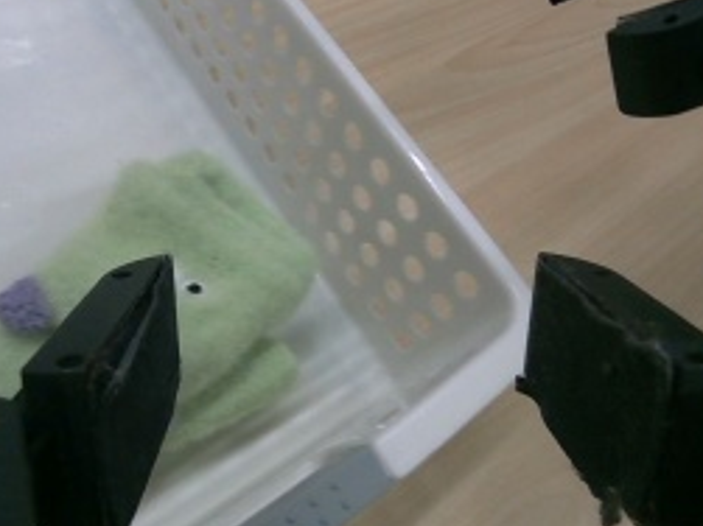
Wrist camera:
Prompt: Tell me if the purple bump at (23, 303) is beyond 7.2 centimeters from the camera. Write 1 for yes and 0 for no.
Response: 1

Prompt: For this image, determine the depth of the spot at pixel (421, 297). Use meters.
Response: 0.206 meters

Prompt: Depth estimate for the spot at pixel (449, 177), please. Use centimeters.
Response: 29.7 centimeters

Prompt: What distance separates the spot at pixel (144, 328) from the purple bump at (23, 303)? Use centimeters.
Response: 10.0 centimeters

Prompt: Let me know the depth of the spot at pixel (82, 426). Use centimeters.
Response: 6.6 centimeters

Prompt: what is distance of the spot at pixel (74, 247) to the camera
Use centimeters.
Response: 17.4 centimeters

